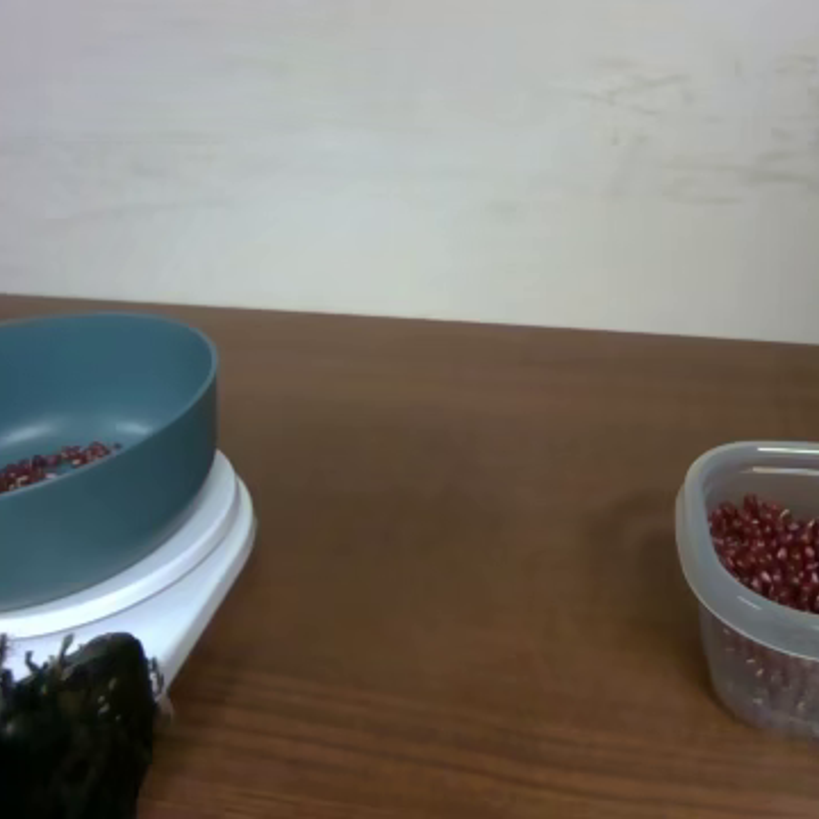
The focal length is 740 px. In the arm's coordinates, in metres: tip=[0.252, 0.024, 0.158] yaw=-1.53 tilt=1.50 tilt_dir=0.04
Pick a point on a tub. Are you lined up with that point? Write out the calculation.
Tub: at (788, 660)
Where the gripper would land, going straight down: below the picture
Offset right in the picture ≈ 0.093 m
Offset up in the picture ≈ 0.111 m
Picture right, in the arm's axes = (cos(yaw), sin(yaw)) = (cos(-1.53), sin(-1.53)) = (0.041, -0.999)
Picture up, in the arm's axes = (-sin(yaw), cos(yaw)) = (0.999, 0.041)
Move = offset right × picture right + offset up × picture up = 0.093 × (0.041, -0.999) + 0.111 × (0.999, 0.041) = (0.115, -0.088) m
Goal = tip + move = (0.252, 0.024) + (0.115, -0.088) = (0.367, -0.064) m
Length of the move = √(0.115² + (-0.088)²) = 0.145 m
Lined up (within 0.02 m)? 0.145 ≥ 0.02, so no
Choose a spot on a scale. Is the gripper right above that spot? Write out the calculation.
Scale: at (130, 604)
Where the gripper would land, going straight down: below the picture
Offset right in the picture ≈ -0.156 m
Offset up in the picture ≈ 0.155 m
Picture right, in the arm's axes = (cos(yaw), sin(yaw)) = (cos(-1.53), sin(-1.53)) = (0.041, -0.999)
Picture up, in the arm's axes = (-sin(yaw), cos(yaw)) = (0.999, 0.041)
Move = offset right × picture right + offset up × picture up = -0.156 × (0.041, -0.999) + 0.155 × (0.999, 0.041) = (0.148, 0.162) m
Goal = tip + move = (0.252, 0.024) + (0.148, 0.162) = (0.400, 0.186) m
Length of the move = √(0.148² + 0.162²) = 0.219 m
Lined up (within 0.02 m)? 0.219 ≥ 0.02, so no
